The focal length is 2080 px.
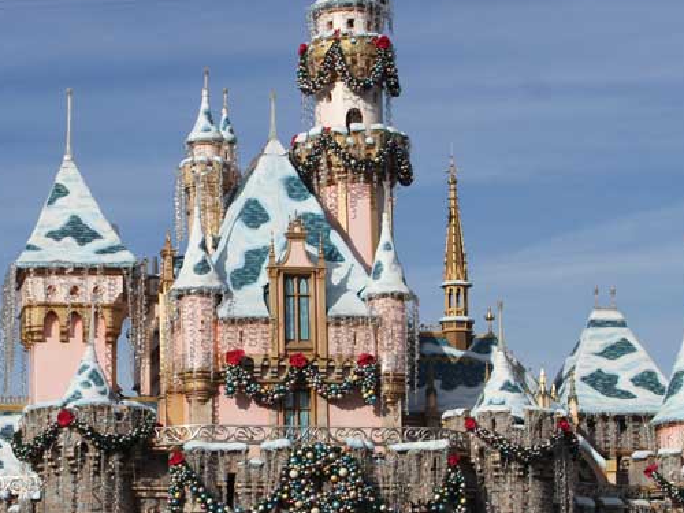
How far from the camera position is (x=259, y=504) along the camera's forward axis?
46.4m

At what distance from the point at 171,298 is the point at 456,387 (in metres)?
8.42

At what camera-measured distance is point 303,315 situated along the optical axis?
5023 cm

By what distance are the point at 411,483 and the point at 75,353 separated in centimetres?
1010

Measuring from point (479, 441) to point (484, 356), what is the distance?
6.76 m

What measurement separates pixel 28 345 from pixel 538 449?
13455 mm

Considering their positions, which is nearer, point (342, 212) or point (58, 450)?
point (58, 450)

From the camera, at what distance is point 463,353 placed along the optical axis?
54.8 meters

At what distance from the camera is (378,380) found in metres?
50.0

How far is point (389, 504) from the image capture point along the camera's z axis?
47301 millimetres

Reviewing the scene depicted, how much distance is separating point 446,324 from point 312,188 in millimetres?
6134

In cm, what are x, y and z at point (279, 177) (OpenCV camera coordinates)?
(-159, -202, 5303)

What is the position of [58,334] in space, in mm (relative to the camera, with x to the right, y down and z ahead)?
(-7236, 1991, 52713)

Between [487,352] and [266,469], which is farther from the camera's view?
[487,352]

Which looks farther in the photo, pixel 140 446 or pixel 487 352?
pixel 487 352

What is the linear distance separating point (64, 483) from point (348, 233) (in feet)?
39.3

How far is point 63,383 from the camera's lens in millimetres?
52373

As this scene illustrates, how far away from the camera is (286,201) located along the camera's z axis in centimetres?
5247

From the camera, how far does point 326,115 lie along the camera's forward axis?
2202 inches

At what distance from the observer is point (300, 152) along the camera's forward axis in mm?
55384

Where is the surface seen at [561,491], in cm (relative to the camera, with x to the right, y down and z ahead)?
(517, 555, 4946)
